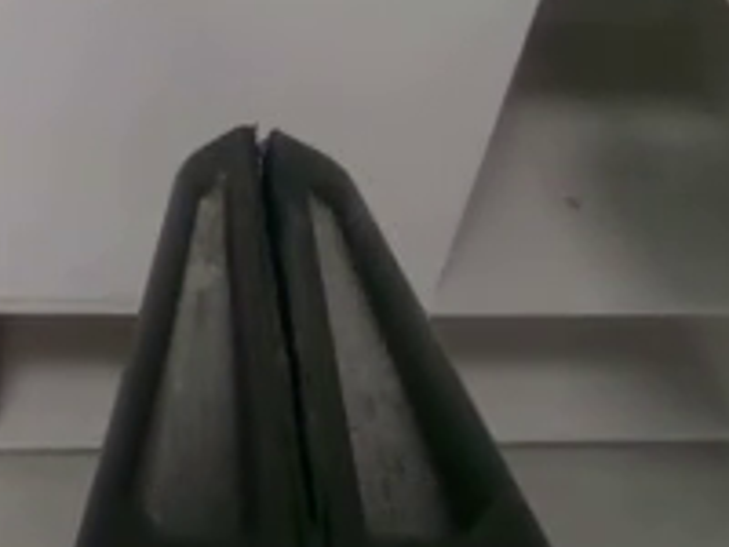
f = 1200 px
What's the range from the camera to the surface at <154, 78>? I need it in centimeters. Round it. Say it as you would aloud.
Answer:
forty-six centimetres
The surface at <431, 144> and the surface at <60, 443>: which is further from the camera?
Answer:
the surface at <60, 443>
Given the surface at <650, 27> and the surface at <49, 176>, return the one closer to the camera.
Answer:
the surface at <49, 176>
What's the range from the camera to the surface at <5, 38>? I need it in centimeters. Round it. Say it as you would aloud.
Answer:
forty-three centimetres
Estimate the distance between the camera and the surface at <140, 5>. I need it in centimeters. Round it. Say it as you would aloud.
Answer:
forty-four centimetres
